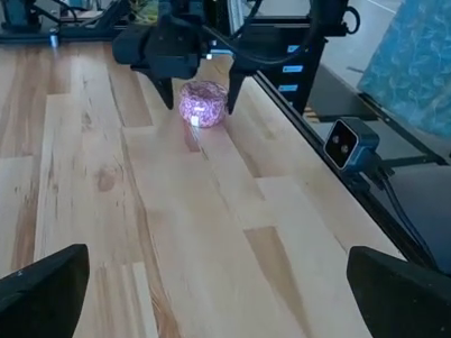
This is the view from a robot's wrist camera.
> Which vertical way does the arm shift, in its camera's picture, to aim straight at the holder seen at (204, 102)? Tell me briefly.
Up, as the camera sees it.
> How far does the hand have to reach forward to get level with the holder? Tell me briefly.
Roughly 36.2cm ahead of the tips.
